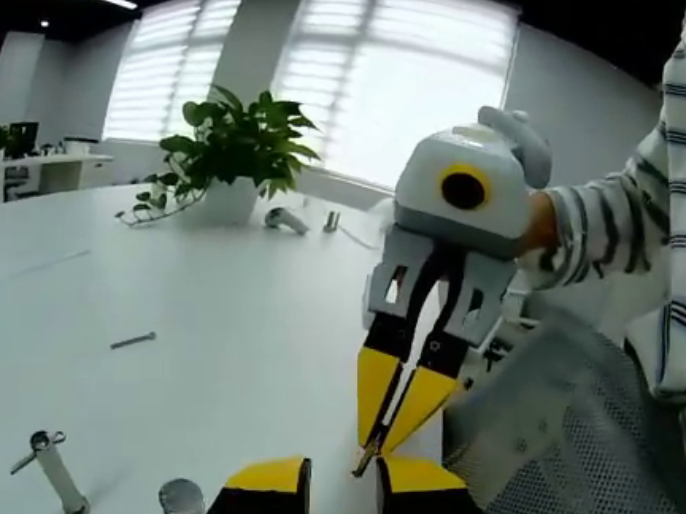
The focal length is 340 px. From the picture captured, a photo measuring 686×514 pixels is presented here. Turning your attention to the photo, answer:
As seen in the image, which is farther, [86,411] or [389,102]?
[389,102]

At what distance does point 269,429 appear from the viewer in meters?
0.226

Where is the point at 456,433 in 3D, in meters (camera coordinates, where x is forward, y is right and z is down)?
(0.286, 0.115, 0.172)

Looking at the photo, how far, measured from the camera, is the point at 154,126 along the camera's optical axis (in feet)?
9.532

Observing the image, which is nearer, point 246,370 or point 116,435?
point 116,435

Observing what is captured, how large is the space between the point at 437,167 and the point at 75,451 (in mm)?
280

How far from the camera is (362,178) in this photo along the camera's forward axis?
2435 mm

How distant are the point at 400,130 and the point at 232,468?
96.18 inches

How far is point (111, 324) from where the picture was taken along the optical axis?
0.288 meters

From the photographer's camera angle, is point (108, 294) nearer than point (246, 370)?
No

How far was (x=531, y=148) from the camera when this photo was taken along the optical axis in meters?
0.157

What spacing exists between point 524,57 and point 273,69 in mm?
1943

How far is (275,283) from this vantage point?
51.8cm

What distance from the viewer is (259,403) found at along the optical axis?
0.250 metres

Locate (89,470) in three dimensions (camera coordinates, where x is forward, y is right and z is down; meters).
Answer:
(0.132, -0.160, 0.124)

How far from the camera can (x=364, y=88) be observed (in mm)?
2319

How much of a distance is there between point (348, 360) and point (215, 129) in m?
0.676
